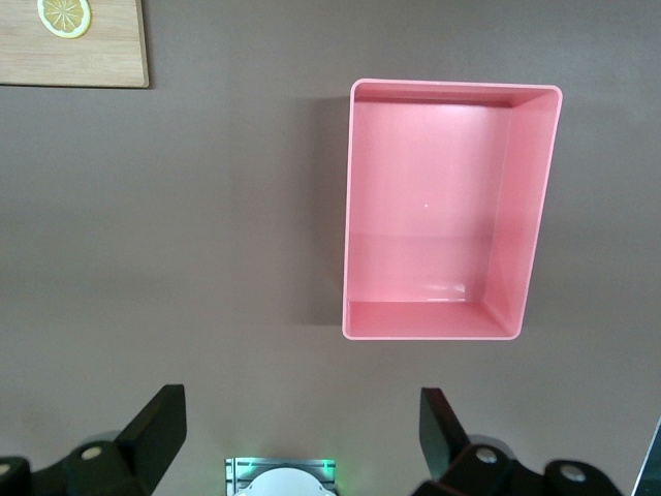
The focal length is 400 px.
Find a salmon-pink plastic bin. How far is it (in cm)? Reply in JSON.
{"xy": [449, 217], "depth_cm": 58.8}
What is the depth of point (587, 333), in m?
0.653
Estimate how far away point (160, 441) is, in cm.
12.9
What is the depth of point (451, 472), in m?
0.099
